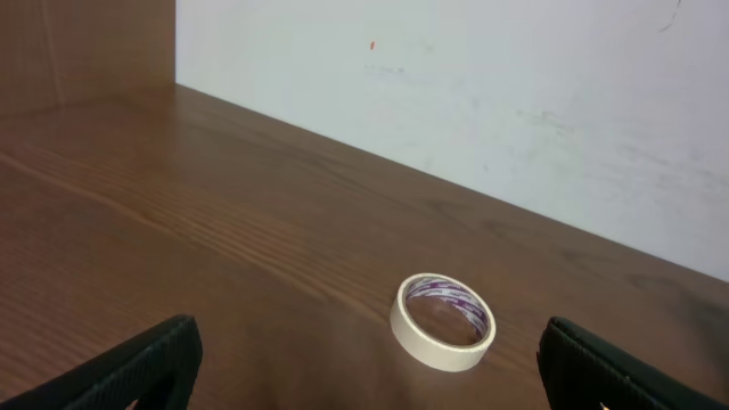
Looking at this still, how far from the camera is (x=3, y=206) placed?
332 mm

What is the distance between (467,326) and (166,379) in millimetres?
313

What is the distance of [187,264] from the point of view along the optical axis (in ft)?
1.078

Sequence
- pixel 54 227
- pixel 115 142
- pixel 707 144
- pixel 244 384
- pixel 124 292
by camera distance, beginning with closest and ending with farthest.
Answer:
1. pixel 244 384
2. pixel 124 292
3. pixel 54 227
4. pixel 115 142
5. pixel 707 144

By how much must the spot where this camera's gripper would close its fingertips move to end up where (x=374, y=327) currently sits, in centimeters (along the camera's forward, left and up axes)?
(22.6, -0.7, -7.2)

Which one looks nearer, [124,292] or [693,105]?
[124,292]

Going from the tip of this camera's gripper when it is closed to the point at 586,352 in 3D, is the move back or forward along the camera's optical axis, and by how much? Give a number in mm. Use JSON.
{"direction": "back", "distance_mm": 19}

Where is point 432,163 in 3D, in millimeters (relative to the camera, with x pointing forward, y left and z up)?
(622, -109, 71)

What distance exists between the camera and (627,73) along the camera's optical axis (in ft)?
1.606

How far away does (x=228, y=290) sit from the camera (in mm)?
315

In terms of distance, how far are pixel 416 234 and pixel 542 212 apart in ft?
0.879

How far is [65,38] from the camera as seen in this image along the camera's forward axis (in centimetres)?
48.3

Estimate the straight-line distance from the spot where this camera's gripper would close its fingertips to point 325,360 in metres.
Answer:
0.208

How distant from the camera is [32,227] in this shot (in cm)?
31.9

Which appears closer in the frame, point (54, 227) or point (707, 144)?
point (54, 227)

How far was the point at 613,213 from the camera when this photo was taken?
1.884 feet

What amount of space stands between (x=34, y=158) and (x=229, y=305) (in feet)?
0.981

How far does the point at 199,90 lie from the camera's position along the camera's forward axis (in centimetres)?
68.8

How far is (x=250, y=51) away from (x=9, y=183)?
39.1 cm

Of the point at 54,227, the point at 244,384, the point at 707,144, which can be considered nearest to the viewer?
the point at 244,384

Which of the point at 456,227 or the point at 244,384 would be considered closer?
the point at 244,384

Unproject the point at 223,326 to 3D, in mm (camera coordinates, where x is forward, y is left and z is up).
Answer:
(285, 111, -93)

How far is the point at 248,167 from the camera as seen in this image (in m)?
0.498

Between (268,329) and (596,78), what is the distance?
0.521m

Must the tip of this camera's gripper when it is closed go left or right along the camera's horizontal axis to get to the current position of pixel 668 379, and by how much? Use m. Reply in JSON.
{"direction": "right", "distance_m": 0.053}

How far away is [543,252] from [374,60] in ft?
1.238

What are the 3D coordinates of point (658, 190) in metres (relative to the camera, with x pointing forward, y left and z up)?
(0.541, -0.431, 0.022)
